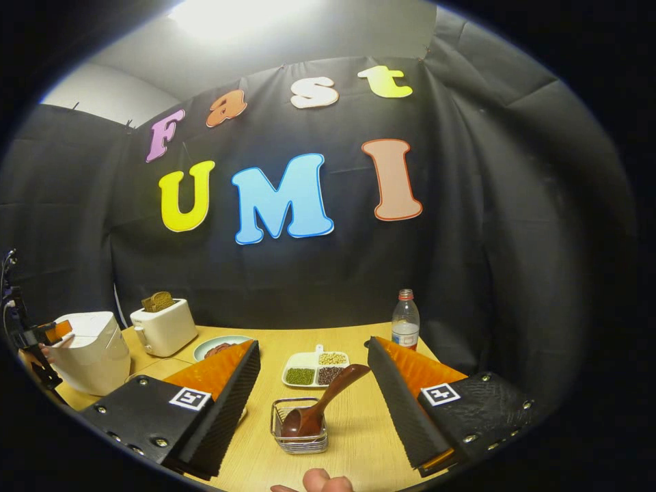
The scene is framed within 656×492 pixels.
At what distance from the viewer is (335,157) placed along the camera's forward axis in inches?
26.59

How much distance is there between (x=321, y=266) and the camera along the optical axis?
701 mm

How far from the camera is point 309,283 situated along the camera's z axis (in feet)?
2.324

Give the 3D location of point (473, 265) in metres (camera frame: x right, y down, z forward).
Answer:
(0.472, 0.067, 0.590)

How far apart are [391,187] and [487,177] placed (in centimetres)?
32.9

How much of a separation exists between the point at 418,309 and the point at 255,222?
2.194ft

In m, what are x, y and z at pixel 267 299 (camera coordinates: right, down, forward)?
(-0.211, 0.214, 0.726)

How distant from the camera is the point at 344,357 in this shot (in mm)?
515

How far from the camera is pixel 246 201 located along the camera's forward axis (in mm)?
717

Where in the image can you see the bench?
[360,437]

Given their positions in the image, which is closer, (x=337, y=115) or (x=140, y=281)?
(x=337, y=115)

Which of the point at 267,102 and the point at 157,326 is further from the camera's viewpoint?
the point at 267,102

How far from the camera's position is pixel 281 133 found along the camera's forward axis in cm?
70.3

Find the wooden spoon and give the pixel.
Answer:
[319,408]

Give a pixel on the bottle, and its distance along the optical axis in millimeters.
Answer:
[405, 320], 412 millimeters

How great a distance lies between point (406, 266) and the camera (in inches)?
26.69

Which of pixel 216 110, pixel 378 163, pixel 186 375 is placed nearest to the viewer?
pixel 186 375

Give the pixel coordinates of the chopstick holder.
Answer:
[300, 427]

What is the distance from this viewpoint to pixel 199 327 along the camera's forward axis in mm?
728

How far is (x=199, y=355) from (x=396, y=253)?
71.8 centimetres

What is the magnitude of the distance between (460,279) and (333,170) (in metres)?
0.582
